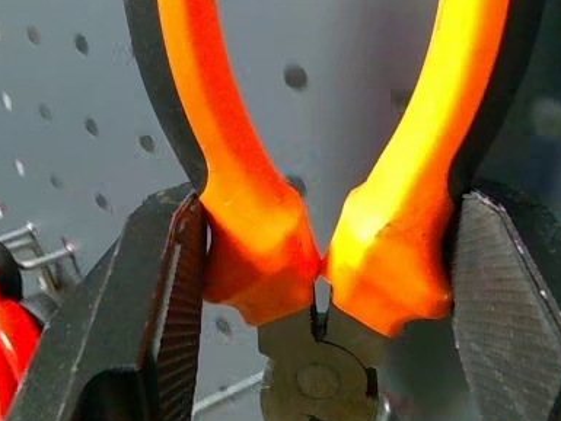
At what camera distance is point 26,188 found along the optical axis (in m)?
0.202

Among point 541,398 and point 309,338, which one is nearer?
point 541,398

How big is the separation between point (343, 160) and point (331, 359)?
0.038 metres

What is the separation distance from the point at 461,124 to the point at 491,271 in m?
0.020

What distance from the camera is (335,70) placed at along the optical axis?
0.361 ft

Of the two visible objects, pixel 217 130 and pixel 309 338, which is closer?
pixel 217 130

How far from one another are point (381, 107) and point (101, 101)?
8.7 cm

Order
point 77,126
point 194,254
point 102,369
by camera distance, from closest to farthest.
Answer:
point 102,369, point 194,254, point 77,126

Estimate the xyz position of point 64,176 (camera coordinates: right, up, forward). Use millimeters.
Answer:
(-69, 11, 184)

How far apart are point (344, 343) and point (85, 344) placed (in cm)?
4.7

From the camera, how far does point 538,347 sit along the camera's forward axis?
2.63 inches

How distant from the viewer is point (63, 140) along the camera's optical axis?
0.580ft

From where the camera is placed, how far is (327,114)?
0.115 metres

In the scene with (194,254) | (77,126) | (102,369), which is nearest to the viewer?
(102,369)

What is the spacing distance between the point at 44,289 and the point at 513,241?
0.590 feet

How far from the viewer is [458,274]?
89mm

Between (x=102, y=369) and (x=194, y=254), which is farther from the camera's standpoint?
(x=194, y=254)

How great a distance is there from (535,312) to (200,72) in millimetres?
49

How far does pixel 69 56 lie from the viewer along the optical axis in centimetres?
15.9

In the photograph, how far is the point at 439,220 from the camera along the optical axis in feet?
0.277

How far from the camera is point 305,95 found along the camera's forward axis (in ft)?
0.384

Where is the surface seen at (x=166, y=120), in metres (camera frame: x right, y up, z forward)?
(-0.015, 0.012, 0.078)

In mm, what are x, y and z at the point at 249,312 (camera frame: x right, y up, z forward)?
(-5, -16, 94)
